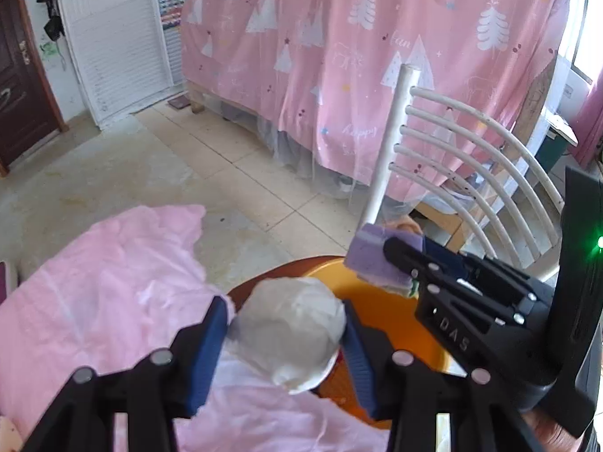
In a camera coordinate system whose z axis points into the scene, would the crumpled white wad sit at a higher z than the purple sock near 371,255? no
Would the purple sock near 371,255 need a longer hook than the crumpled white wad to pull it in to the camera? yes
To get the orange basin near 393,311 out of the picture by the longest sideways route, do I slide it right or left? left
